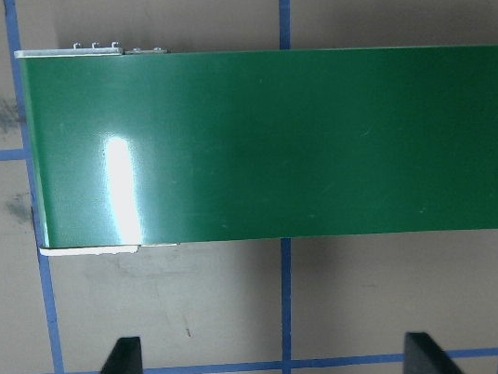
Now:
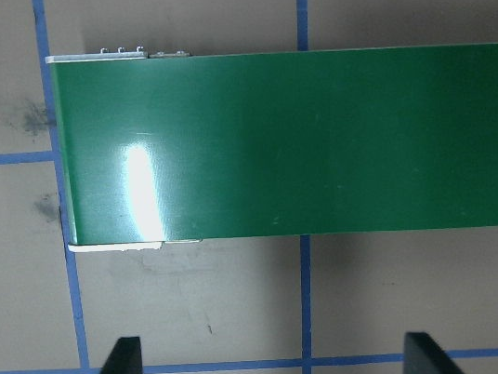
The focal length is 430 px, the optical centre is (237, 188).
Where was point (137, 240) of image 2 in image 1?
[113, 243]
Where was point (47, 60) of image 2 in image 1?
[17, 54]
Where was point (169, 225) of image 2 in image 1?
[147, 228]
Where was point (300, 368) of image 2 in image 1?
[280, 371]
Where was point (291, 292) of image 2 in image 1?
[271, 294]
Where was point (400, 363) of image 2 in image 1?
[380, 364]
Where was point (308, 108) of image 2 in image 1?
[291, 109]
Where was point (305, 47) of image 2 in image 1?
[287, 46]
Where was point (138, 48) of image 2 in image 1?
[114, 44]
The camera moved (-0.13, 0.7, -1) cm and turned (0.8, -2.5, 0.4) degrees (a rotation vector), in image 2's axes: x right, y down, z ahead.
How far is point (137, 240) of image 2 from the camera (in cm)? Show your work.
In image 1: (113, 243)
Lens distortion: small
Without the rotation = (113, 243) rotated by (-0.8, 2.5, -0.4) degrees = (133, 249)
Shift in y = 249 − 240 = 9 px, too small to triangulate
Depth ≈ 36.9 cm
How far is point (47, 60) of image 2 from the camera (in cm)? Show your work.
In image 1: (17, 54)
Lens distortion: small
Without the rotation = (17, 54) rotated by (-0.8, 2.5, -0.4) degrees = (40, 65)
Shift in x = 40 − 47 = -7 px, too small to triangulate
Depth ≈ 34.0 cm
